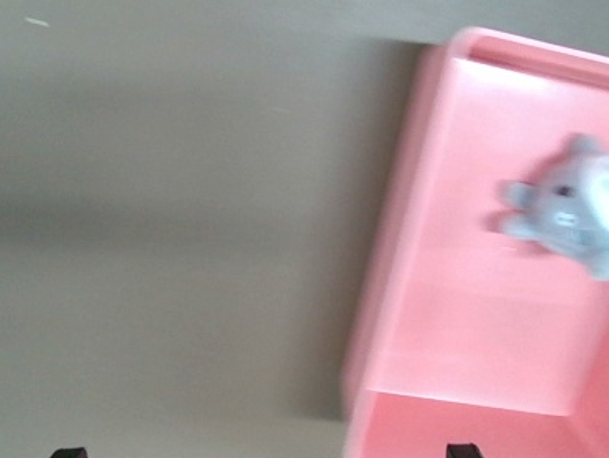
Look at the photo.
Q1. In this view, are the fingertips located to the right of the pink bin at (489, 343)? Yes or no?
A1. no

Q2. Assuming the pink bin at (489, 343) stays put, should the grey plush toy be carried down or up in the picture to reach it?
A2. down

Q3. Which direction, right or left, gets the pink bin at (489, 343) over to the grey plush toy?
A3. right

